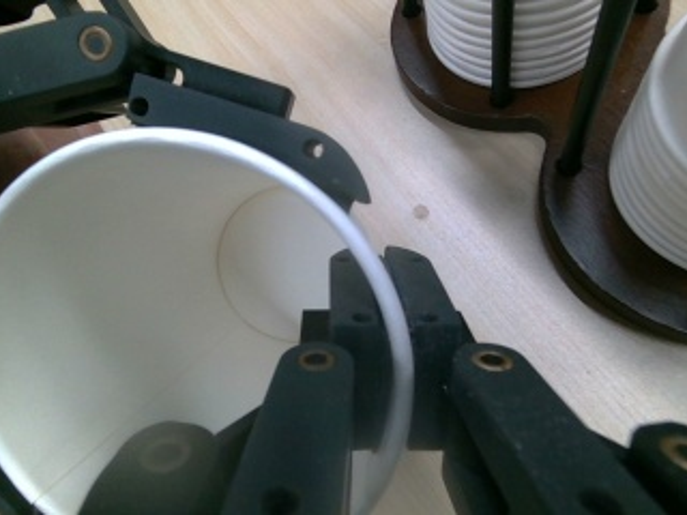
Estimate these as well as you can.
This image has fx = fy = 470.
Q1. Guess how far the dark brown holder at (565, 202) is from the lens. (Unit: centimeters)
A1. approximately 16.3 centimeters

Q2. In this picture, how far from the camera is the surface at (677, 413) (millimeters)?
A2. approximately 144 millimeters

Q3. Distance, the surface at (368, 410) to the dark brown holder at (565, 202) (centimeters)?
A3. approximately 12.4 centimeters

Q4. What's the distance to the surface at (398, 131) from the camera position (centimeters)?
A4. approximately 20.2 centimeters

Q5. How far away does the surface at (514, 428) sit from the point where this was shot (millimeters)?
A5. approximately 56 millimeters

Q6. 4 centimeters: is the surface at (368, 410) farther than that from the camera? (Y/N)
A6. Y

